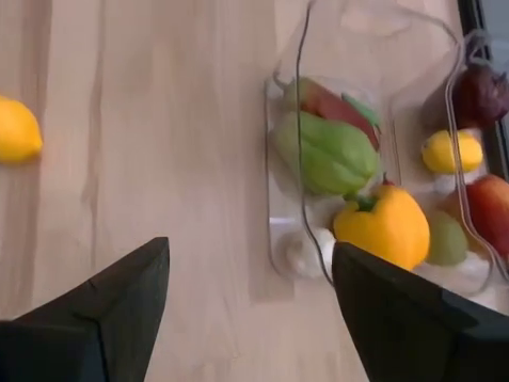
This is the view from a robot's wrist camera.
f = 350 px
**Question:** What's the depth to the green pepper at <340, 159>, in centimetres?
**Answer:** Roughly 31.7 centimetres.

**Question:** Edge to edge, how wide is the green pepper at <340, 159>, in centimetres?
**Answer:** I'd put it at 6.3 centimetres.

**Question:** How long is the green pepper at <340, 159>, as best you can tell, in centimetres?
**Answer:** Roughly 10.1 centimetres.

